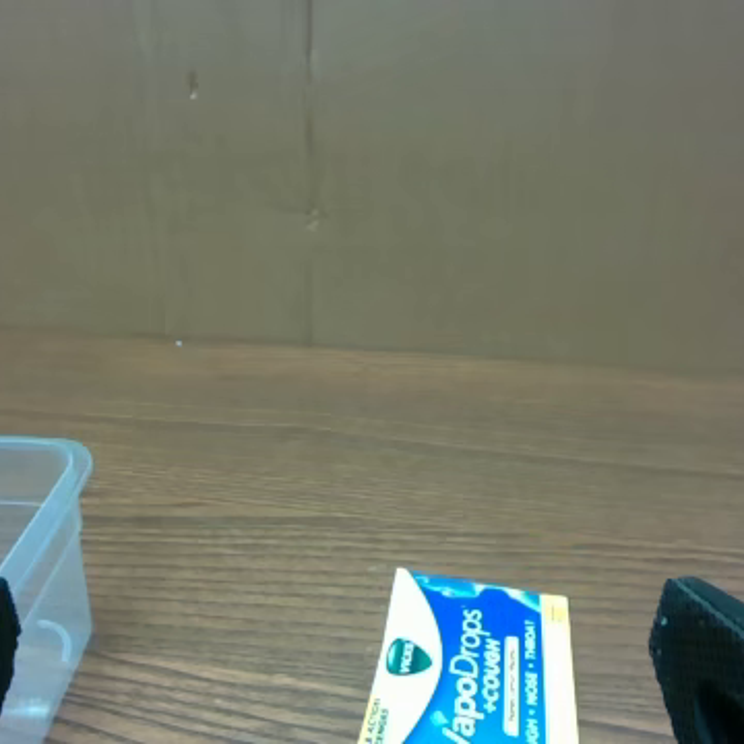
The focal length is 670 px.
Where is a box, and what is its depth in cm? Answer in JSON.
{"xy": [476, 668], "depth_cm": 27.5}
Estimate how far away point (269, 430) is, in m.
0.505
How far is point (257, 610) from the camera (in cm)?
34.3
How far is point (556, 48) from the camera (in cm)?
50.8
